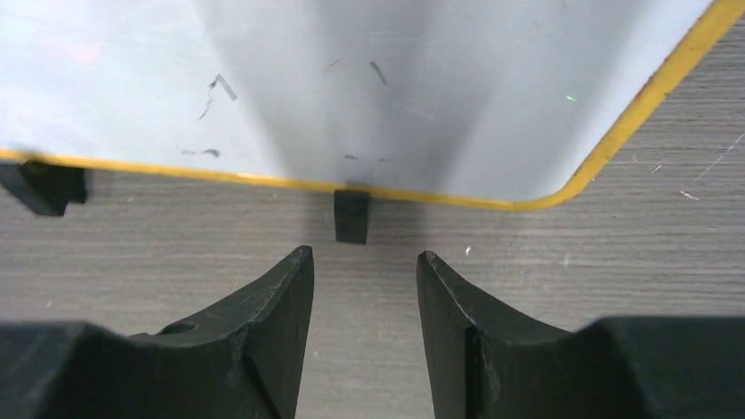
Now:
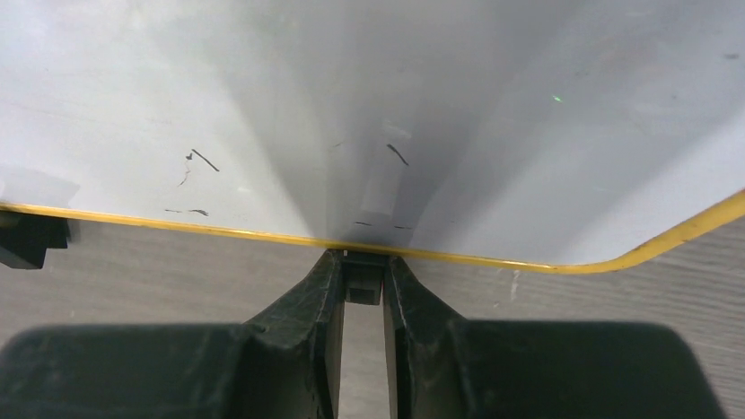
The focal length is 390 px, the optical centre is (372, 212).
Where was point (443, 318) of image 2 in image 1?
on the gripper
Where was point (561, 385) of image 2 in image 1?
on the gripper
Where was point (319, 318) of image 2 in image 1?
on the gripper
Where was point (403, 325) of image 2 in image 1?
on the gripper
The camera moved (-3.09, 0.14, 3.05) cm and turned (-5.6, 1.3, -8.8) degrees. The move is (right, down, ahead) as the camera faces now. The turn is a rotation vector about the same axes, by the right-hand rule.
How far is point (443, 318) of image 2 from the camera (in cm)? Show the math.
Same point in image 1: it moves with the camera, so can't triangulate
Depth ≈ 8.3 cm
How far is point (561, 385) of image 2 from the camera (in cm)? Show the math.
Same point in image 1: it moves with the camera, so can't triangulate
Depth ≈ 3.1 cm
